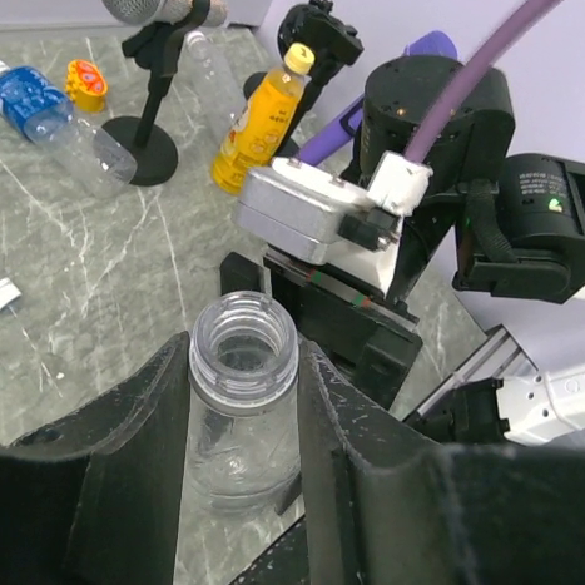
If a laser pointer's dot moved from the grey microphone to the yellow bottle @ (x=252, y=142) on a screen displaying this picture, would it travel left or right? Format: JSON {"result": "right"}
If the white cap @ (x=1, y=292) slid into the grey microphone, which way would the grey microphone get knocked from the camera's view, left or right? Format: JSON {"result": "right"}
To bring the white cap @ (x=1, y=292) into the middle of the view after focusing on the yellow bottle @ (x=252, y=142), should I tell the operator to pan left or right? Format: JSON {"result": "left"}
Which of the grey microphone or the yellow bottle @ (x=252, y=142) could the wrist camera touch with a shorter straight move? Format: JSON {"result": "the grey microphone"}
Which statement about distance from the camera is true: the yellow bottle @ (x=252, y=142) is nearer or the grey microphone is nearer? Format: JSON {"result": "the grey microphone is nearer"}
